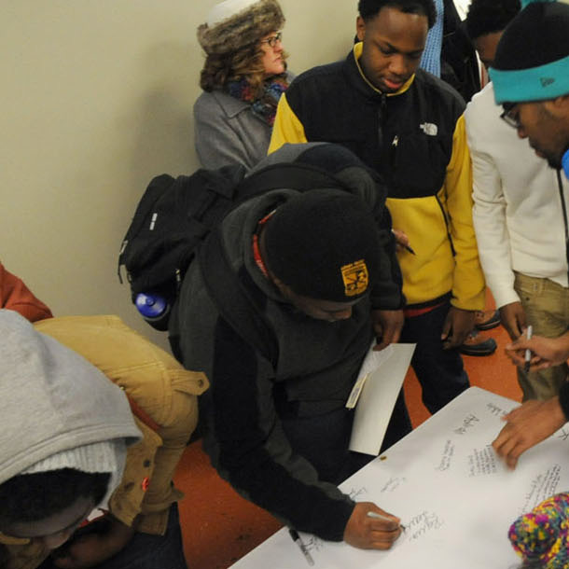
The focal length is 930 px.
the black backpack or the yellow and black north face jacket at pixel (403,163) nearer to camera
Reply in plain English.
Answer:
The black backpack is the nearer one.
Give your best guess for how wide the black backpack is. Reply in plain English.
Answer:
0.37 m
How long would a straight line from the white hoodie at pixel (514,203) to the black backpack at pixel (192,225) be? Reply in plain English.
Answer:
I'd say 0.68 m.
